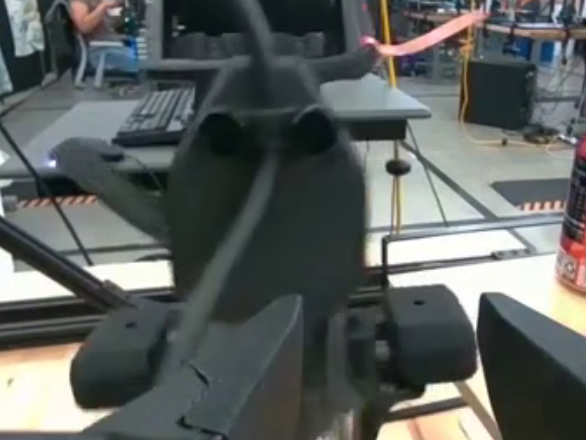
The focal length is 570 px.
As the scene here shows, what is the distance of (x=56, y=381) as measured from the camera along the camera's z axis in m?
0.573

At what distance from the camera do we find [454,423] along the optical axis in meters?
0.494

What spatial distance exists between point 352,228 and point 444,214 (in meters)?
2.826

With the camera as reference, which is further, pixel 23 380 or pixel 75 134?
pixel 75 134

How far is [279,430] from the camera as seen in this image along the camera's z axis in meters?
0.083

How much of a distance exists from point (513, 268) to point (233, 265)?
1.147 ft

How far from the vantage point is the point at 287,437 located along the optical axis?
90 mm

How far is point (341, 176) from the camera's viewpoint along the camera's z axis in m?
0.170

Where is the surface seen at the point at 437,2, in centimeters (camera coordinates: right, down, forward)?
(134.7, -202.1, 512.0)

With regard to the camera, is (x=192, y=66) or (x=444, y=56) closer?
(x=192, y=66)

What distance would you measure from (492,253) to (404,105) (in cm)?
41.1

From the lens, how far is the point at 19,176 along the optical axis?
3.093 feet

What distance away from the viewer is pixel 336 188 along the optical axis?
0.561ft

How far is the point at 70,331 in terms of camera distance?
2.061 ft

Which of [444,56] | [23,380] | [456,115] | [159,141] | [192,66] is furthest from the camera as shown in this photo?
[444,56]

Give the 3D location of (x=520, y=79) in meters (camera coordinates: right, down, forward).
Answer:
(1.751, -1.081, 4.174)

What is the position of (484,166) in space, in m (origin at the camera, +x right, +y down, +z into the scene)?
(1.278, -0.359, 3.657)

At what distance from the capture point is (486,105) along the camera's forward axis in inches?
173.15

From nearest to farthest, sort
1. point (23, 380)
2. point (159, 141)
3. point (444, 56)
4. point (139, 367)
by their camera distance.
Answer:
1. point (139, 367)
2. point (23, 380)
3. point (159, 141)
4. point (444, 56)

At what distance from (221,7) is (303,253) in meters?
0.106

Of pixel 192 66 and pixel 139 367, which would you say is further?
pixel 139 367

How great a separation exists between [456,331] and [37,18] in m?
5.700
